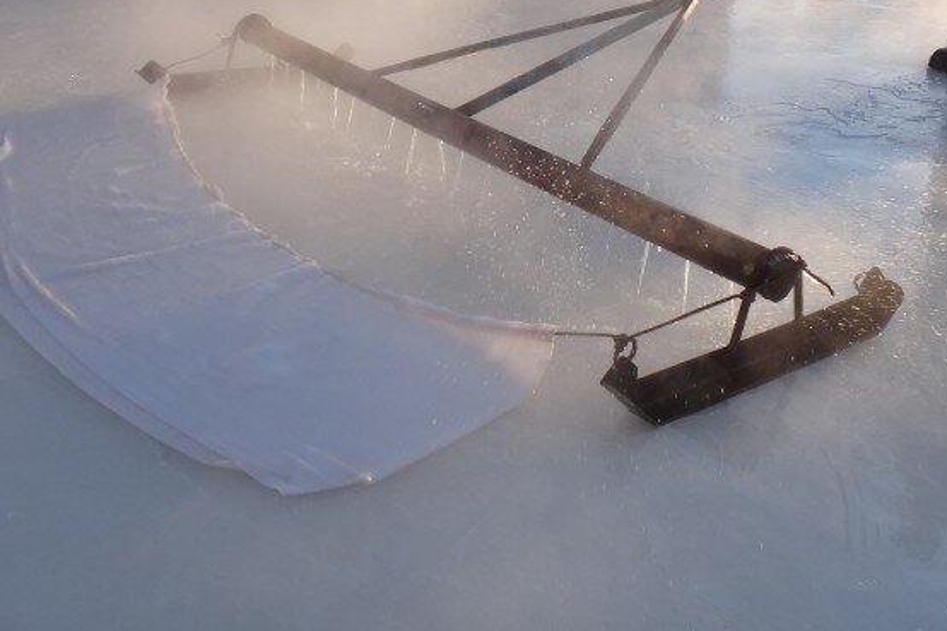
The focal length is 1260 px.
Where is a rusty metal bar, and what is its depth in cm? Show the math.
Position in the image: (544, 168)
Edge pixels: (236, 29), (795, 281)
Apparent span = √((795 - 236)² + (281 - 29)²) = 613 px
Physical span ≈ 114.4 cm
Depth = focal length × physical span / apparent span = 1260 × 114.4 / 613 = 235.1 cm
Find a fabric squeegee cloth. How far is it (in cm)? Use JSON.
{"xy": [212, 305], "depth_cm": 225.6}
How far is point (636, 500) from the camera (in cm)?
193.1
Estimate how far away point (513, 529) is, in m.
1.88
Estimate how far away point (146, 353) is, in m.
2.13
